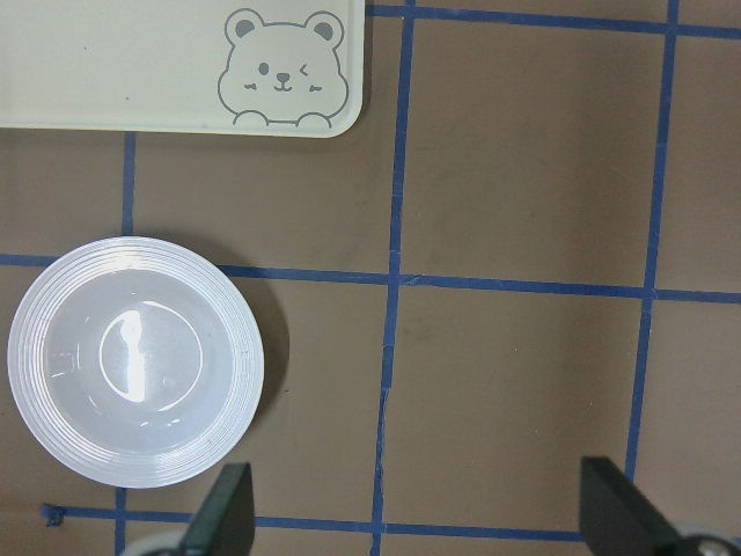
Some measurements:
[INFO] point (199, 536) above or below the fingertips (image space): below
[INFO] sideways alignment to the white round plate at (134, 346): left 23 centimeters
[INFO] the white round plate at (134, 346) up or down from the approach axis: down
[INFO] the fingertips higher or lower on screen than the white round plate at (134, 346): lower
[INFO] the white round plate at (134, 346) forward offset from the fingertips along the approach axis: 33 centimeters
